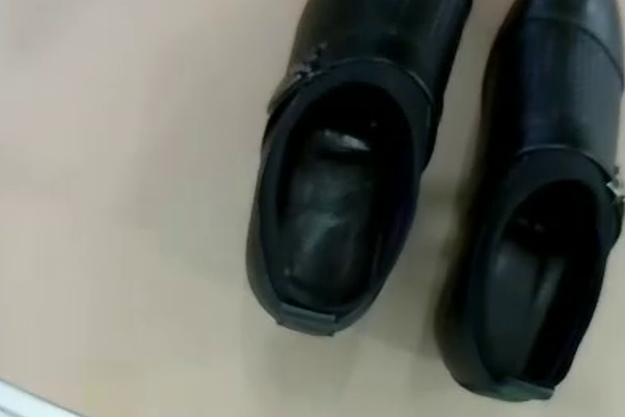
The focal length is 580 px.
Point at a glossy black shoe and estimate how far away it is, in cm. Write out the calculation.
Position in the image: (541, 231)
Endpoints: (479, 162), (621, 190)
Size in the image = √((621 − 479)² + (190 − 162)²) = 145 px
Real size ≈ 7.4 cm
Distance = focal length × real size ÷ size in the image = 580 × 7.4 ÷ 145 = 29.6 cm
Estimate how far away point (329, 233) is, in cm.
26.1
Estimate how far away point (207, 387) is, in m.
0.34
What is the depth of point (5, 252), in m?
0.31
